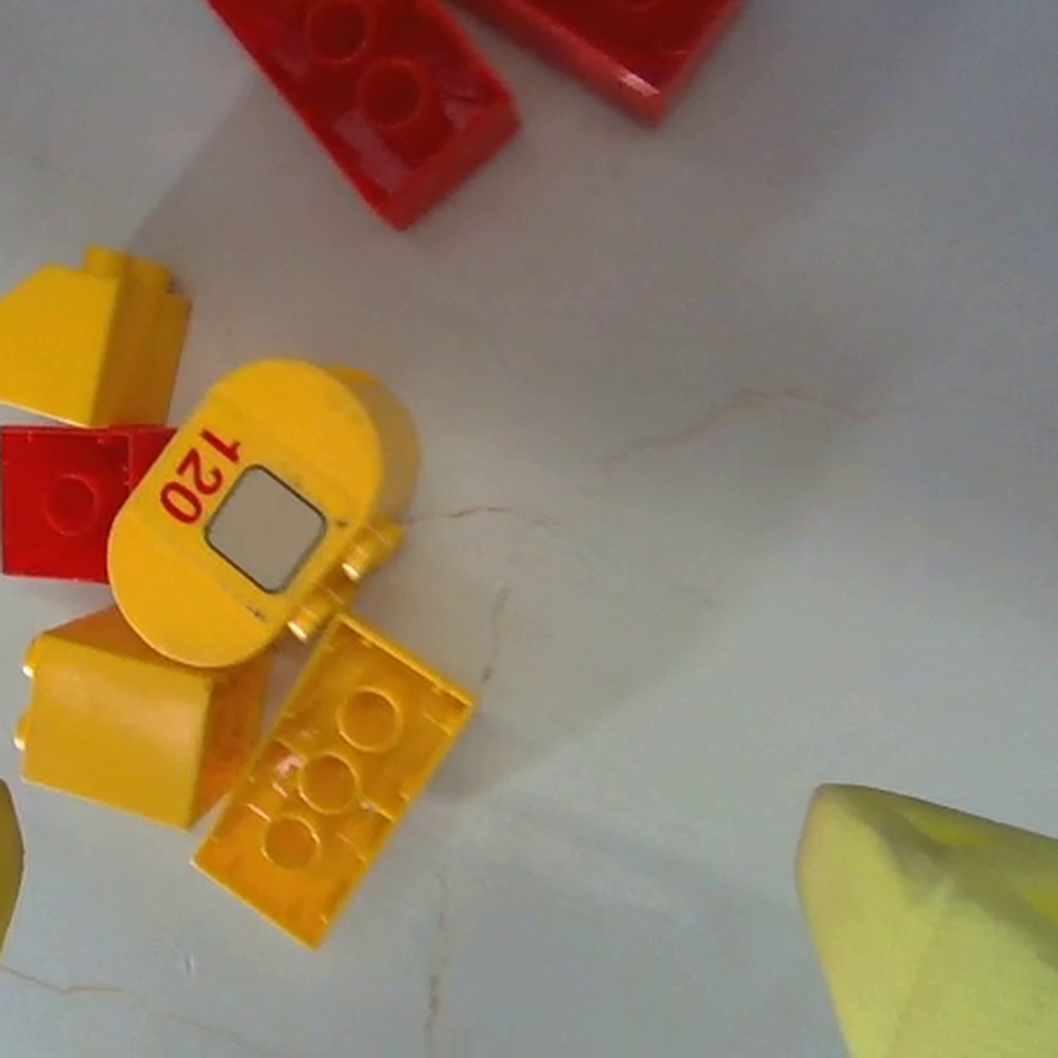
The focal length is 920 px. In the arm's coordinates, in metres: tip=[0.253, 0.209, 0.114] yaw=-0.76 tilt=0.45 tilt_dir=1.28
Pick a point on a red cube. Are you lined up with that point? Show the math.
Red cube: at (64, 476)
Spot straight below the gripper: (513, 628)
Error right in the picture ≈ -0.090 m
Error up in the picture ≈ 0.032 m
Picture right, in the arm's axes = (cos(yaw), sin(yaw)) = (cos(-0.76), sin(-0.76)) = (0.725, -0.689)
Picture up, in the arm's axes = (-sin(yaw), cos(yaw)) = (0.689, 0.725)
Move = error right × picture right + error up × picture up = -0.090 × (0.725, -0.689) + 0.032 × (0.689, 0.725) = (-0.043, 0.085) m
Goal = tip + move = (0.253, 0.209) + (-0.043, 0.085) = (0.210, 0.294) m
Distance to move = √((-0.043)² + 0.085²) = 0.095 m
Lined up (within 0.02 m)? 0.095 ≥ 0.02, so no
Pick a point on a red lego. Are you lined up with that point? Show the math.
Red lego: at (339, 22)
Spot straight below the gripper: (513, 628)
Error right in the picture ≈ -0.030 m
Error up in the picture ≈ 0.116 m
Picture right, in the arm's axes = (cos(yaw), sin(yaw)) = (cos(-0.76), sin(-0.76)) = (0.725, -0.689)
Picture up, in the arm's axes = (-sin(yaw), cos(yaw)) = (0.689, 0.725)
Move = error right × picture right + error up × picture up = -0.030 × (0.725, -0.689) + 0.116 × (0.689, 0.725) = (0.058, 0.105) m
Goal = tip + move = (0.253, 0.209) + (0.058, 0.105) = (0.311, 0.314) m
Distance to move = √(0.058² + 0.105²) = 0.120 m
Lined up (within 0.02 m)? 0.120 ≥ 0.02, so no
